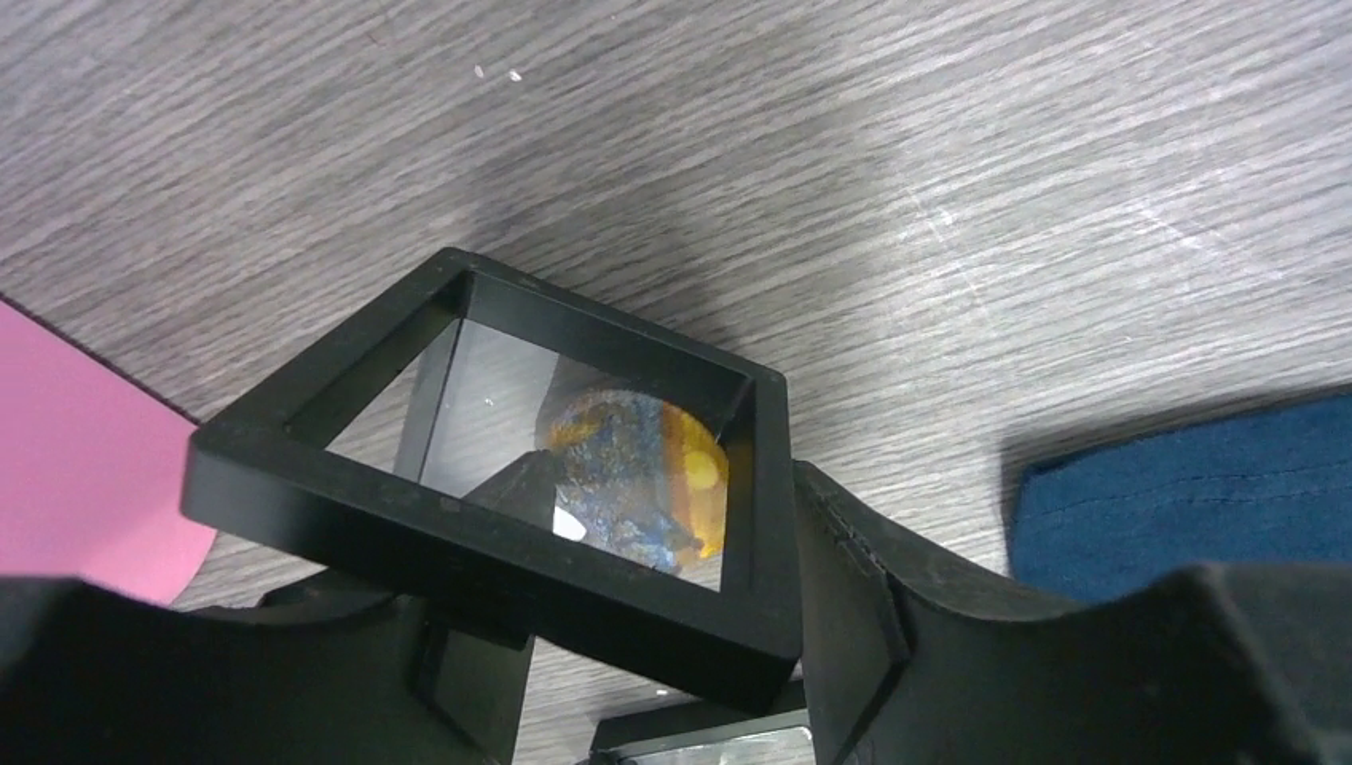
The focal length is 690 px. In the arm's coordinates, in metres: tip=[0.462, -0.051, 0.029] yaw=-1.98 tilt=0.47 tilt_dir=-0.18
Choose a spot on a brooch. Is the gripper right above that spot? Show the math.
Brooch: at (641, 477)
Going straight down, the gripper lands at: (661, 468)
Gap right in the image ≈ -0.001 m
Gap up in the image ≈ 0.006 m
Image right, in the arm's axes = (cos(yaw), sin(yaw)) = (cos(-1.98), sin(-1.98)) = (-0.398, -0.917)
Image up, in the arm's axes = (-sin(yaw), cos(yaw)) = (0.917, -0.398)
Move = gap right · image right + gap up · image up = -0.001 · (-0.398, -0.917) + 0.006 · (0.917, -0.398) = (0.006, -0.001) m
Goal = tip + move = (0.462, -0.051) + (0.006, -0.001) = (0.468, -0.052) m
Distance to move = √(0.006² + (-0.001)²) = 0.006 m
Lined up (within 0.02 m)? 0.006 < 0.02, so yes
